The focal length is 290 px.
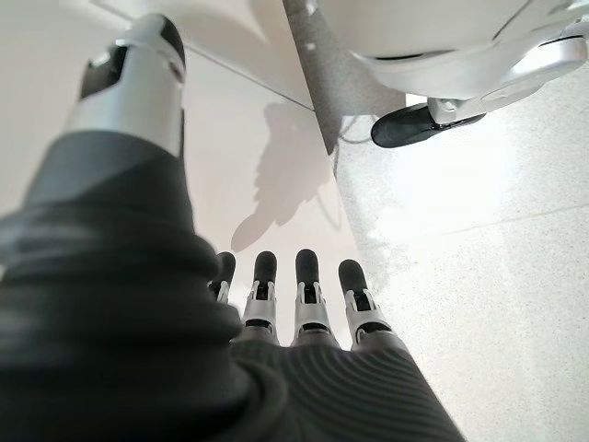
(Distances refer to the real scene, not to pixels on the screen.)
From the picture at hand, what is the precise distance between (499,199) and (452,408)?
434 millimetres

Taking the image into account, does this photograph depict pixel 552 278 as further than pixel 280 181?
Yes

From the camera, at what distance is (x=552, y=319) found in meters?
0.52

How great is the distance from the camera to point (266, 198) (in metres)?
0.32

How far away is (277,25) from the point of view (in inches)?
18.09

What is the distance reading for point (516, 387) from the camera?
55.7cm

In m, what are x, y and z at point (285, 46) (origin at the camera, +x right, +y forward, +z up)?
(0.018, 0.478, 0.257)

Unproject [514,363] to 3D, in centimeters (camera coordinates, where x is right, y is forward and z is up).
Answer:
(44.8, 55.2, -29.7)

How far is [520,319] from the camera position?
21.19 inches

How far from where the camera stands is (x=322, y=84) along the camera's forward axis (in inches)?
24.60

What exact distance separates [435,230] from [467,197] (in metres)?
0.08

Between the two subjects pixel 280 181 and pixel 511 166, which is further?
pixel 511 166

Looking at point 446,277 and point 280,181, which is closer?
point 280,181

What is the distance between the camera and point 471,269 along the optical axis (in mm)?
554

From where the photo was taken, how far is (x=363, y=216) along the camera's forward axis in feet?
2.02

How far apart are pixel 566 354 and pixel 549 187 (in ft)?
0.98

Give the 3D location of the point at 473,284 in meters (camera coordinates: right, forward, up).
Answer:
(0.375, 0.557, -0.151)

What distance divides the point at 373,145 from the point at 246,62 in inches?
13.72

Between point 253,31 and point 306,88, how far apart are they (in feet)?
0.56

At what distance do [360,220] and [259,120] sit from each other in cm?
37.0

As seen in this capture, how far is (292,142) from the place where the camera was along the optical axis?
0.42 meters
